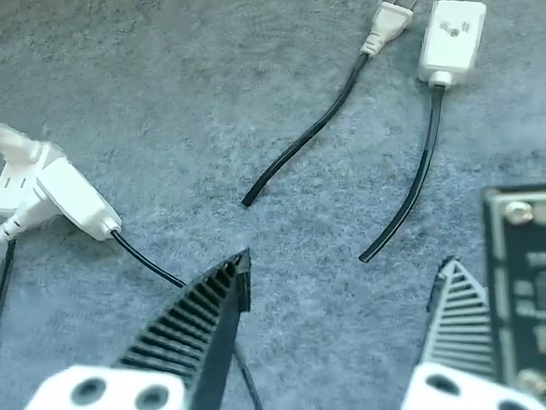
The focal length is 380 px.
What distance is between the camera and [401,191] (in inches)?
8.37

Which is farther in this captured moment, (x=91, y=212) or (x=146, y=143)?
(x=146, y=143)

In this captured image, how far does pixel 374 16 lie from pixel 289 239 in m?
0.168

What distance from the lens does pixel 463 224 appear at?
199 mm

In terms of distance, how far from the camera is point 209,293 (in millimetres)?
106

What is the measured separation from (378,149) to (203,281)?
15.1cm

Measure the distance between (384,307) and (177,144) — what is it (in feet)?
0.525

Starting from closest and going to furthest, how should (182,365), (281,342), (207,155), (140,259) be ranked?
1. (182,365)
2. (281,342)
3. (140,259)
4. (207,155)

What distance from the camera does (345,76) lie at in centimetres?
25.1

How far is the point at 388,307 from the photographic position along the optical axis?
7.47 inches

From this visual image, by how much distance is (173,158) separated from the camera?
247 mm

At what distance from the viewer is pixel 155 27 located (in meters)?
0.299

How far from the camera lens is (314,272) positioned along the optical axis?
0.665ft

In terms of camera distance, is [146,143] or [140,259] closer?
[140,259]

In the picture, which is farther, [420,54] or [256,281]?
[420,54]

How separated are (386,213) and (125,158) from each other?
0.168 meters

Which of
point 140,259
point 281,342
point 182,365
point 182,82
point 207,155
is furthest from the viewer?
point 182,82

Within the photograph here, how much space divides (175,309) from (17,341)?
17.2 centimetres

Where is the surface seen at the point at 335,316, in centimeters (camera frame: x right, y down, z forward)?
(3.1, 5.5, 19.2)

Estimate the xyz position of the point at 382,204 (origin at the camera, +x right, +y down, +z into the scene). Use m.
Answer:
(0.060, -0.001, 0.211)

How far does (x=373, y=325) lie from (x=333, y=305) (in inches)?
0.83

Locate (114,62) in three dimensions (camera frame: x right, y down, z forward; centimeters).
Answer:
(-11.9, -10.8, 29.1)

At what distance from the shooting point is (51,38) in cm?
31.5
